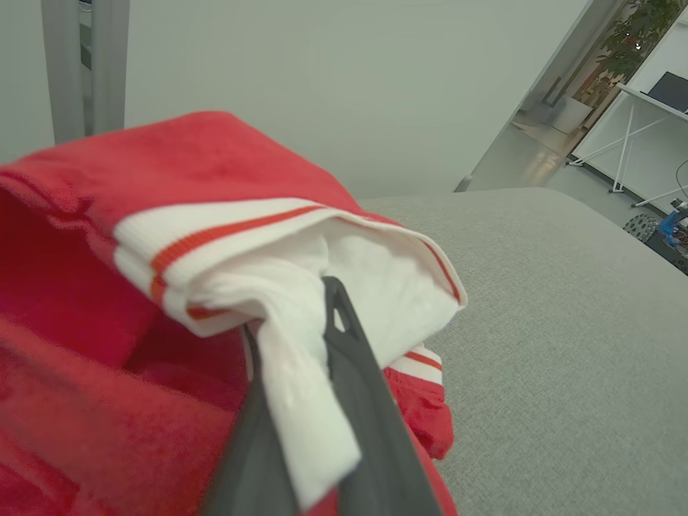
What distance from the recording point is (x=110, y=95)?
35.9 centimetres

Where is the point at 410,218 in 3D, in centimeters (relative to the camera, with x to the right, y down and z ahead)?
(6.6, -3.9, 36.1)

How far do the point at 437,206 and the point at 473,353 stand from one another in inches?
8.45

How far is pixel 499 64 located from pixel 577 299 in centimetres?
56.1

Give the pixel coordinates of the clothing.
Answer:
[62,287]

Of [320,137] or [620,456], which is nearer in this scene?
[620,456]

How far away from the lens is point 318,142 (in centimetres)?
58.9

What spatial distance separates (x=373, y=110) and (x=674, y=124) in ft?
8.46

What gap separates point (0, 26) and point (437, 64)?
0.60 m

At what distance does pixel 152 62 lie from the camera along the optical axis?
0.36 m

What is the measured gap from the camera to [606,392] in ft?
0.87

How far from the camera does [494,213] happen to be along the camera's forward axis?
46.6 cm

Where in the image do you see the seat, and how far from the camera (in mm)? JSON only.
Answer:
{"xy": [564, 322], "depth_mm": 313}

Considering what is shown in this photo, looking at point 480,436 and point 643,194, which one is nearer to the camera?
point 480,436

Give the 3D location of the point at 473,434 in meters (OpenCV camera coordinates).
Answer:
(0.068, 0.093, 0.191)

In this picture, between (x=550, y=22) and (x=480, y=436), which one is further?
(x=550, y=22)

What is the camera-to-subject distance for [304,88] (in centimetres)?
50.0

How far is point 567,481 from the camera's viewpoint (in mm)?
193

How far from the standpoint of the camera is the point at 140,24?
331 millimetres
